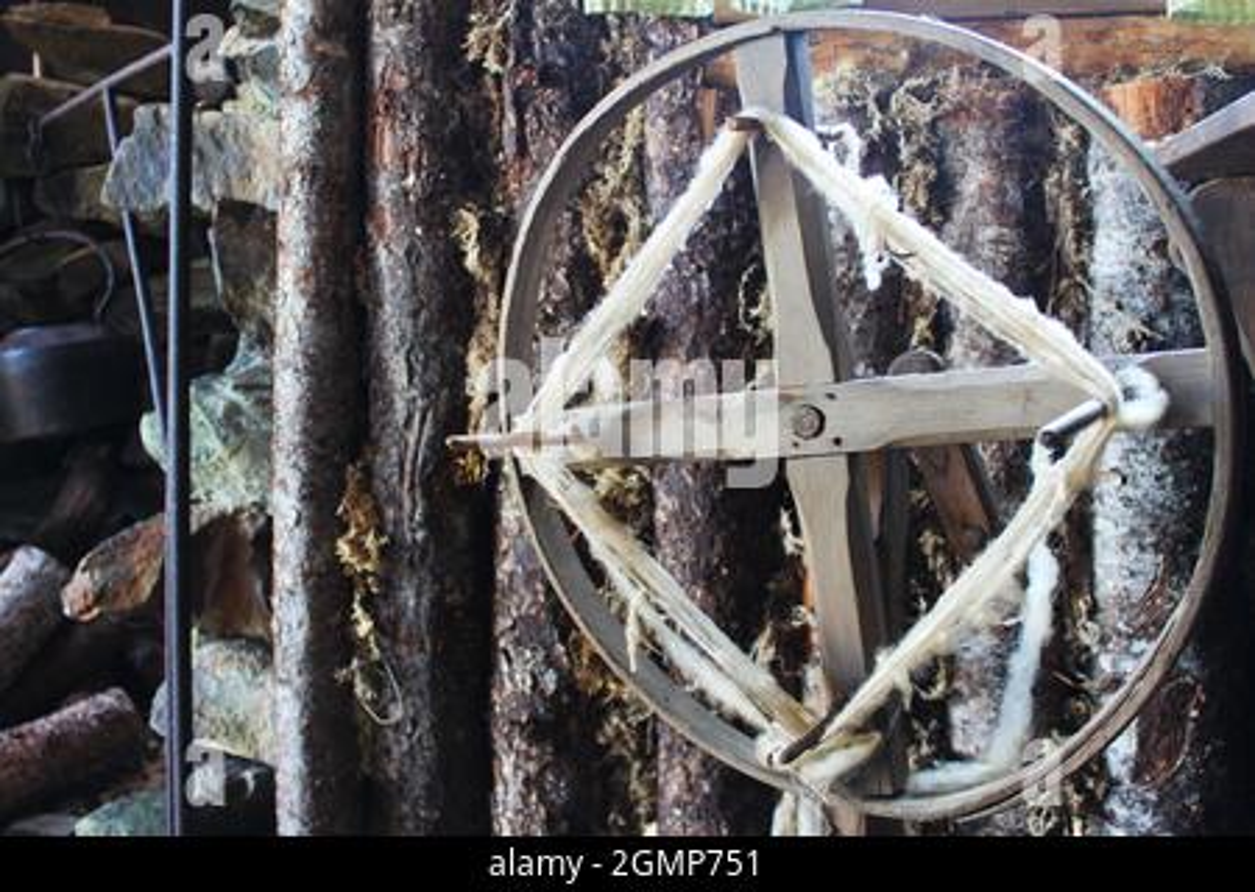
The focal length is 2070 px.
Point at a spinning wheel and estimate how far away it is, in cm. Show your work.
Pixel: (846, 436)
Endpoints: (812, 18), (874, 815)
Span in pixels = sqrt((874 - 812)^2 + (815 - 18)^2) = 799 px
Real span ≈ 63.1 cm
Depth = focal length * real span / span in pixels = 2070 * 63.1 / 799 = 163.5 cm
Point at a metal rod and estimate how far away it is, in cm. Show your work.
Pixel: (138, 274)
Endpoints: (107, 87), (163, 441)
Span in pixels = sqrt((163 - 107)^2 + (441 - 87)^2) = 358 px
Real span ≈ 41.6 cm
Depth = focal length * real span / span in pixels = 2070 * 41.6 / 358 = 240.5 cm
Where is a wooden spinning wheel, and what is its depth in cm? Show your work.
Pixel: (868, 408)
Endpoints: (751, 23), (991, 804)
Span in pixels = sqrt((991 - 751)^2 + (804 - 23)^2) = 817 px
Real span ≈ 64.4 cm
Depth = focal length * real span / span in pixels = 2070 * 64.4 / 817 = 163.2 cm
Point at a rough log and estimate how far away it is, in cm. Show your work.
Pixel: (684, 489)
Endpoints: (684, 26), (718, 834)
Span in pixels = sqrt((718 - 684)^2 + (834 - 26)^2) = 809 px
Real span ≈ 79.9 cm
Depth = focal length * real span / span in pixels = 2070 * 79.9 / 809 = 204.4 cm
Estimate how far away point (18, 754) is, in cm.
267.7
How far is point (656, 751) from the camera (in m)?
2.123
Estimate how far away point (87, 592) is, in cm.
249.3
